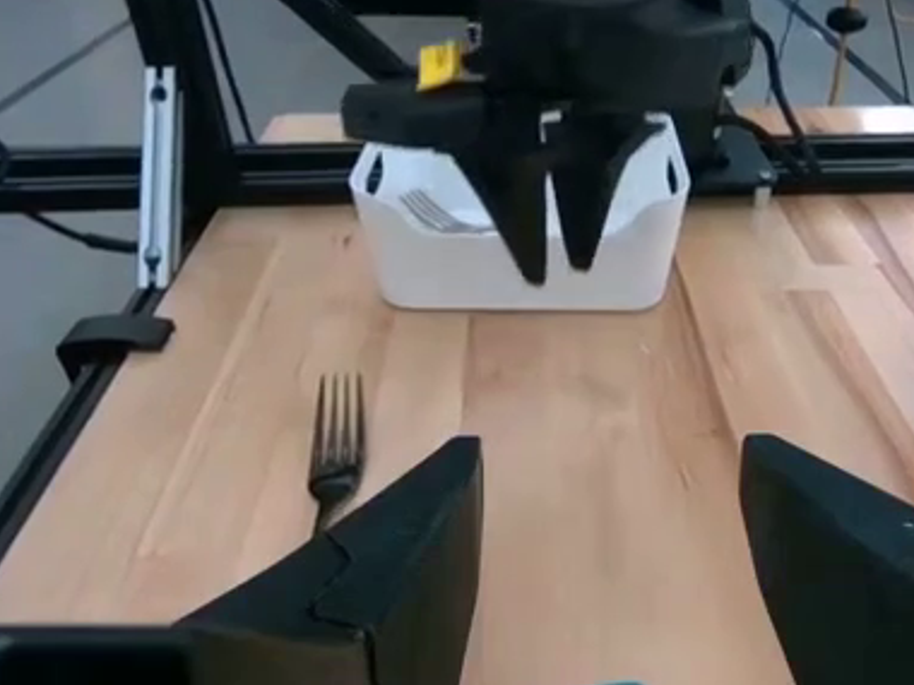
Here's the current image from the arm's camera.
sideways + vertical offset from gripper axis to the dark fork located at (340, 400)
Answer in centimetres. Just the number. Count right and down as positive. (-12.2, 12.5)
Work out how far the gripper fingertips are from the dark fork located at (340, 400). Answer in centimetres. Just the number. 32.8
